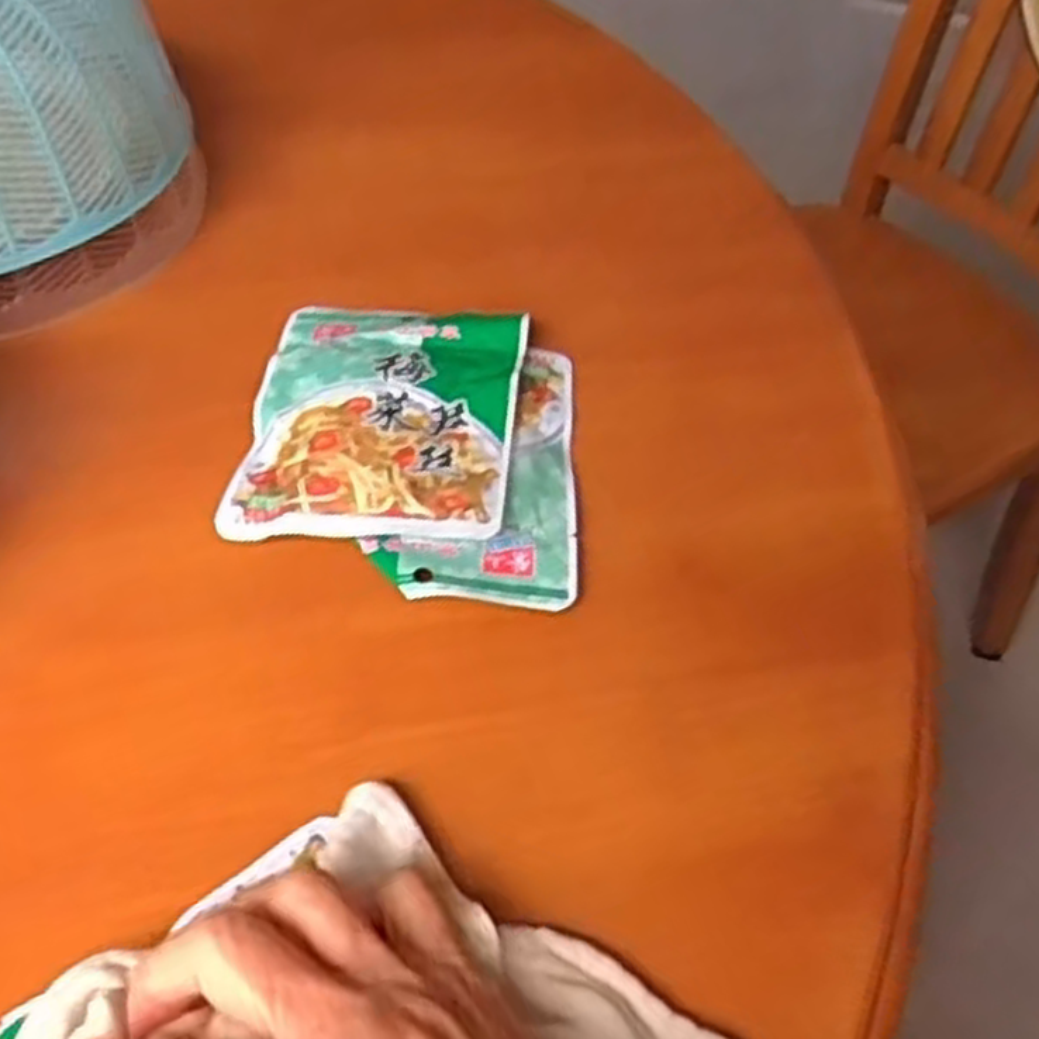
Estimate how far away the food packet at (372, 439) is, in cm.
47.4
